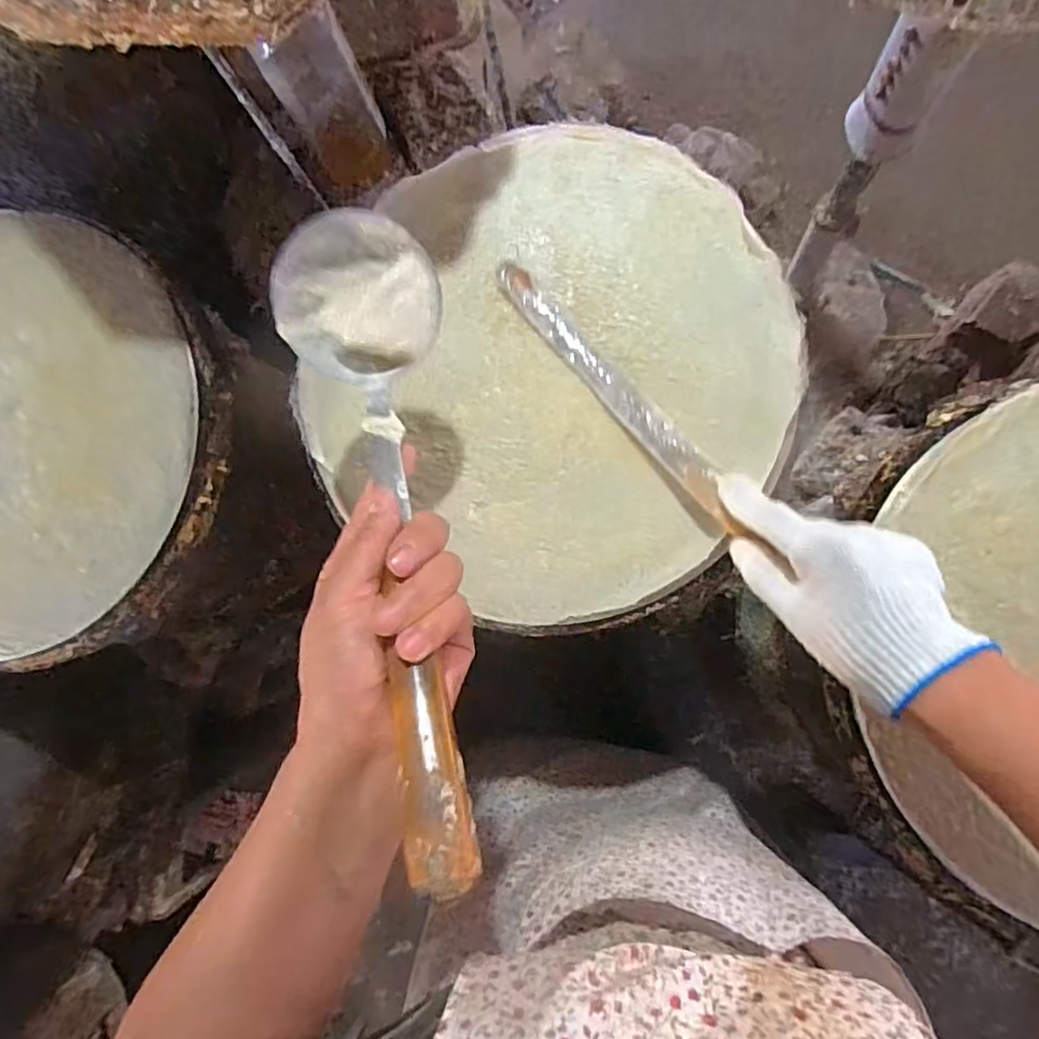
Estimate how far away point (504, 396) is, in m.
0.480
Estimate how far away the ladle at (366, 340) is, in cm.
31.8
